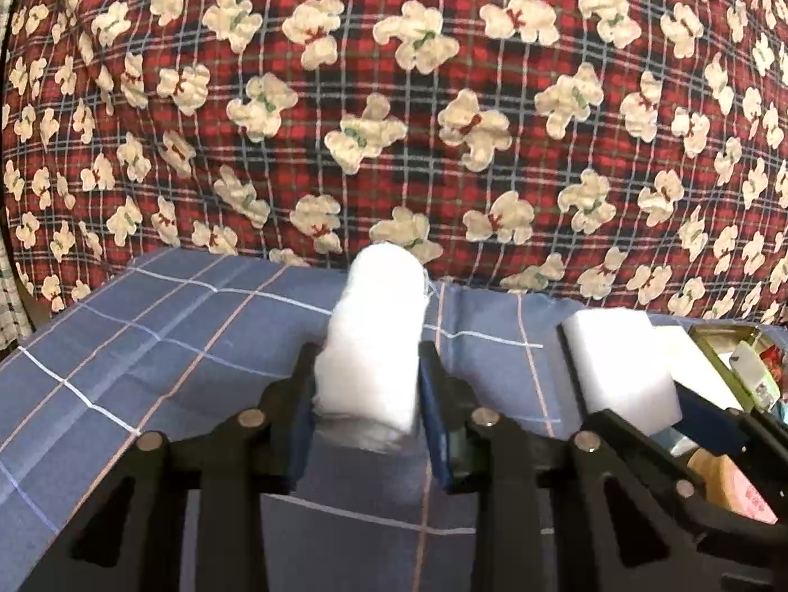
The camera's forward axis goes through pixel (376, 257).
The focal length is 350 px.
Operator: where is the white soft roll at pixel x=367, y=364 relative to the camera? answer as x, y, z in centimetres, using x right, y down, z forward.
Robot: [0.0, 2.9, 9.9]
